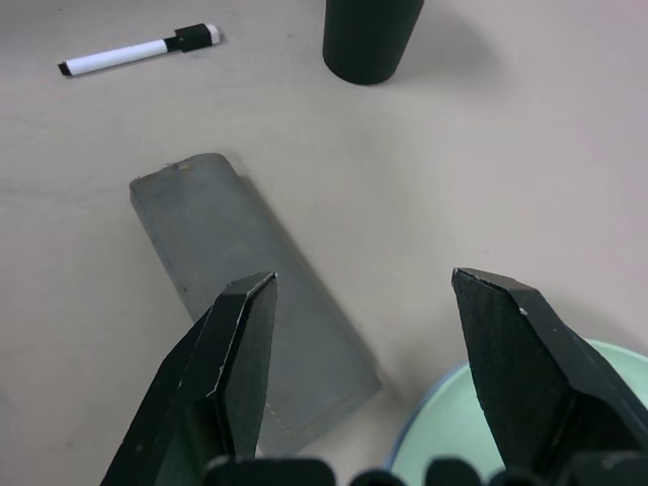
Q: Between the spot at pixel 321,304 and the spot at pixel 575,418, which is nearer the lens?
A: the spot at pixel 575,418
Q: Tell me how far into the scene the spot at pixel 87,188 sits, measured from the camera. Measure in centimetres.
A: about 22.1 cm
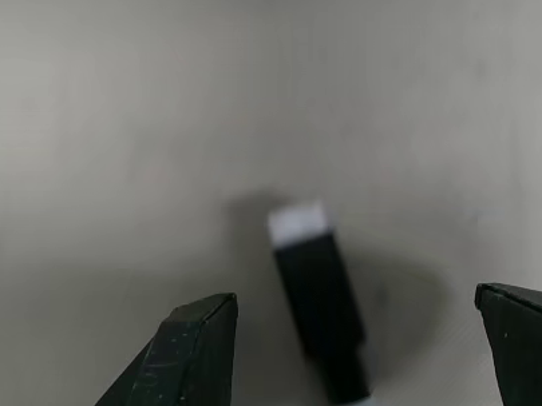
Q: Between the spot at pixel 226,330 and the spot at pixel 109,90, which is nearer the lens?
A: the spot at pixel 226,330
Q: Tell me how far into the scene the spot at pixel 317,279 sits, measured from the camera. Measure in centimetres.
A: about 10.0 cm
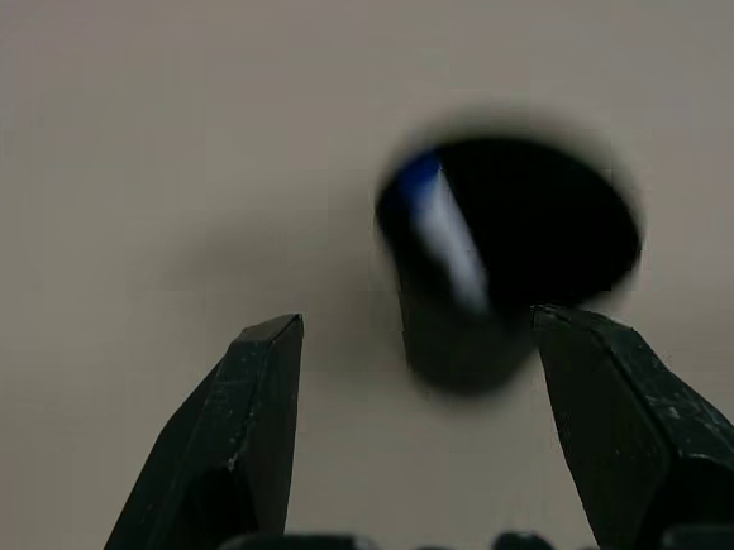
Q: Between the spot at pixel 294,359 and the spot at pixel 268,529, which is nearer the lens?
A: the spot at pixel 268,529
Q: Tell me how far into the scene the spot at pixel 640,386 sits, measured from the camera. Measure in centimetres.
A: about 7.0 cm
